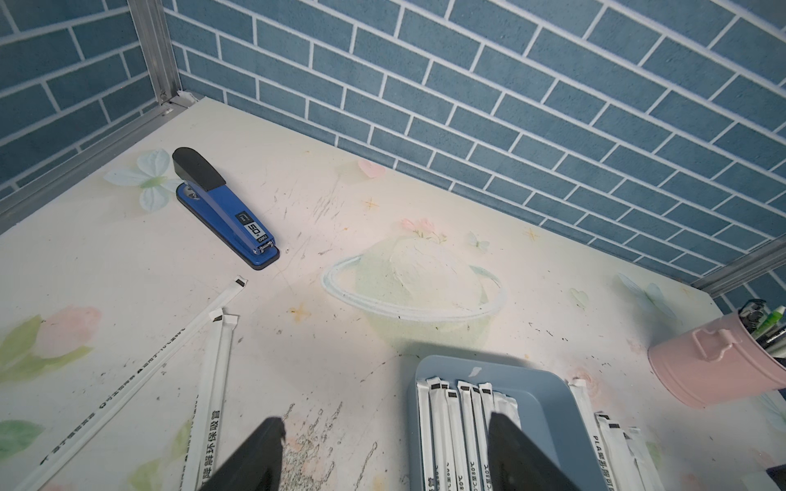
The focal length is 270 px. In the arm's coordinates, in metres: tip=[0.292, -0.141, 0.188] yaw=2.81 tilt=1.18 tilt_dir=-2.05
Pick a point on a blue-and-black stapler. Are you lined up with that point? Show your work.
Blue-and-black stapler: at (206, 195)
Where the gripper would land if lowered vertically: (313, 468)
Error right in the picture ≈ -0.159 m
Error up in the picture ≈ 0.229 m
Picture right, in the arm's axes = (cos(yaw), sin(yaw)) = (cos(2.81), sin(2.81)) = (-0.946, 0.326)
Picture up, in the arm's axes = (-sin(yaw), cos(yaw)) = (-0.326, -0.946)
Move = error right × picture right + error up × picture up = -0.159 × (-0.946, 0.326) + 0.229 × (-0.326, -0.946) = (0.076, -0.268) m
New position = tip + move = (0.292, -0.141) + (0.076, -0.268) = (0.368, -0.409) m
Distance to move = √(0.076² + (-0.268)²) = 0.279 m
Lined up (within 0.02 m)? 0.279 ≥ 0.02, so no
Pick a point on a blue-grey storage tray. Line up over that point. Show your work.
Blue-grey storage tray: at (552, 425)
Where the gripper would land if lowered vertically: (313, 468)
Error right in the picture ≈ 0.254 m
Error up in the picture ≈ 0.041 m
Picture right, in the arm's axes = (cos(yaw), sin(yaw)) = (cos(2.81), sin(2.81)) = (-0.946, 0.326)
Picture up, in the arm's axes = (-sin(yaw), cos(yaw)) = (-0.326, -0.946)
Move = error right × picture right + error up × picture up = 0.254 × (-0.946, 0.326) + 0.041 × (-0.326, -0.946) = (-0.254, 0.044) m
New position = tip + move = (0.292, -0.141) + (-0.254, 0.044) = (0.038, -0.097) m
Distance to move = √((-0.254)² + 0.044²) = 0.258 m
Lined up to begin with (within 0.02 m)? 0.258 ≥ 0.02, so no
